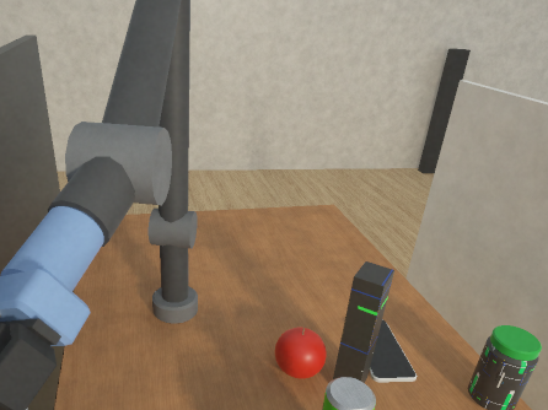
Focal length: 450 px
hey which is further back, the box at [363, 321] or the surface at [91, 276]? surface at [91, 276]
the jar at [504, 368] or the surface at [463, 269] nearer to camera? jar at [504, 368]
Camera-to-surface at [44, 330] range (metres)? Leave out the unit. 0.222
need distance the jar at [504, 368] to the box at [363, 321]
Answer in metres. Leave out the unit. 0.200
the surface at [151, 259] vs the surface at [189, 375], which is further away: surface at [151, 259]
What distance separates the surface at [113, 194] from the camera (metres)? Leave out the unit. 0.313
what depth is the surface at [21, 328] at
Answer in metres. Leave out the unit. 0.214
